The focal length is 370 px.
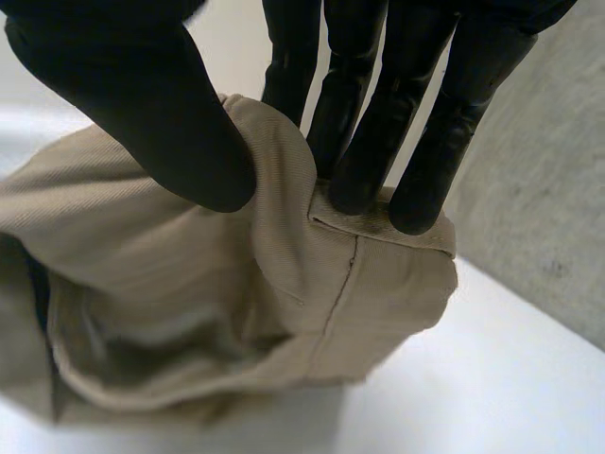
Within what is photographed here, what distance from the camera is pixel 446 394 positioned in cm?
43.3

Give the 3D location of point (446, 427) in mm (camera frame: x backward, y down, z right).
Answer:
(-401, 222, 160)

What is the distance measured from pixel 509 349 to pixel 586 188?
264mm

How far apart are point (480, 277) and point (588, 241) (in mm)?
162

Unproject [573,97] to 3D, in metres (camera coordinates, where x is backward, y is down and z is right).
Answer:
(-0.545, -0.186, 0.405)

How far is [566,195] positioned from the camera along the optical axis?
564 millimetres

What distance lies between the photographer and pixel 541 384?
47.5 cm

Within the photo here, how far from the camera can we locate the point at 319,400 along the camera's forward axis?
0.392 meters

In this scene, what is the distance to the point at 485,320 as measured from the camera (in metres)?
0.553

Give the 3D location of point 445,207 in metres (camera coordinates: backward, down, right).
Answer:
(-0.700, -0.031, 0.276)

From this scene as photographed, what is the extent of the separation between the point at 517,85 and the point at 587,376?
0.442 metres

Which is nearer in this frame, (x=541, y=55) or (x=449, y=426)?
(x=449, y=426)

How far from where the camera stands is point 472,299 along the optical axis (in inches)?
22.99

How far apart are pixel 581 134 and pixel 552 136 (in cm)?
3.6

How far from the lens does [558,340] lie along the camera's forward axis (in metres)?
0.549

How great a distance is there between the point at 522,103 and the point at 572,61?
0.265 feet

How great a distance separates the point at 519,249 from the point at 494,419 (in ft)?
1.000

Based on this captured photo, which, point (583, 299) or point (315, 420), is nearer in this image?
point (315, 420)

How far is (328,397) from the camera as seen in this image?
396 mm

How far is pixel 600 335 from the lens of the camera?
21.80 inches
